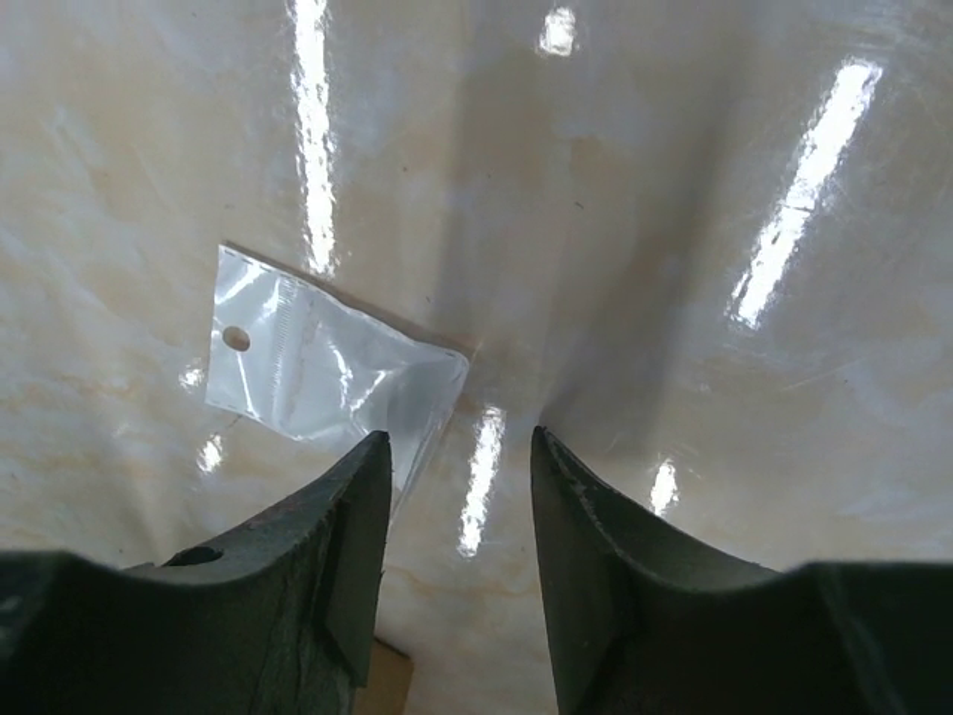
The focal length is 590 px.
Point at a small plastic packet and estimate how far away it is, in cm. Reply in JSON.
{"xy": [303, 364], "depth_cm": 16.1}
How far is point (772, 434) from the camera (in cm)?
13.2
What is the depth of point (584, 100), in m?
0.10
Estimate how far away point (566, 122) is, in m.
0.11
